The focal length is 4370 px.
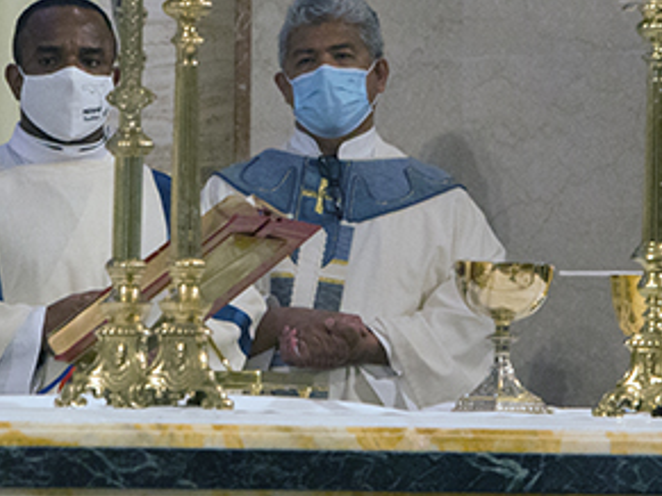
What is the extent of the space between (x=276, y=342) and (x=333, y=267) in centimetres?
72

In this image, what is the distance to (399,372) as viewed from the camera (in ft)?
35.9

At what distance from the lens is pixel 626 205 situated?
1299 centimetres

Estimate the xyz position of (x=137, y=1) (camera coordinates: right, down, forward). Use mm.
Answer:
(-283, -361, 6386)

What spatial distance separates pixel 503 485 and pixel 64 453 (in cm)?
57

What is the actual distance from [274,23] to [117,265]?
7376mm

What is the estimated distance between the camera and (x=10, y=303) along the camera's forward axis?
9.66 m

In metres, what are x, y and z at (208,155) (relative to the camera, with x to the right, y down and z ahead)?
(-0.38, -0.29, 13.53)

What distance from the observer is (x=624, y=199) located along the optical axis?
42.7 ft

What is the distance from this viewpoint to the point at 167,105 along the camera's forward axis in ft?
44.0

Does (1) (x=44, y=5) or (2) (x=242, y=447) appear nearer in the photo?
(2) (x=242, y=447)

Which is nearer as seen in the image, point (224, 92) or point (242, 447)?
point (242, 447)

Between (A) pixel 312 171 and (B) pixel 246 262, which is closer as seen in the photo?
(B) pixel 246 262

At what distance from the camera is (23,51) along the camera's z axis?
413 inches

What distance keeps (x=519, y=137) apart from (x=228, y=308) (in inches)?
135

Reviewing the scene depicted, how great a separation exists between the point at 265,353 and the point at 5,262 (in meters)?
0.87

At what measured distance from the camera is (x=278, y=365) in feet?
35.3

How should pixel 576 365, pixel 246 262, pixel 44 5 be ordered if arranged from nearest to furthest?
pixel 246 262 < pixel 44 5 < pixel 576 365

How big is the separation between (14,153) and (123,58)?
4.25 m

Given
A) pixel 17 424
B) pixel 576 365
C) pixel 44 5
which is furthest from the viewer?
pixel 576 365

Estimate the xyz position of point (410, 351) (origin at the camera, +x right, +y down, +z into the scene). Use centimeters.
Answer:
(20, 26, 1091)

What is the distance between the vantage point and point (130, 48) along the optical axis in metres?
6.33

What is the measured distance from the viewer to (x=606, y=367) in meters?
13.0
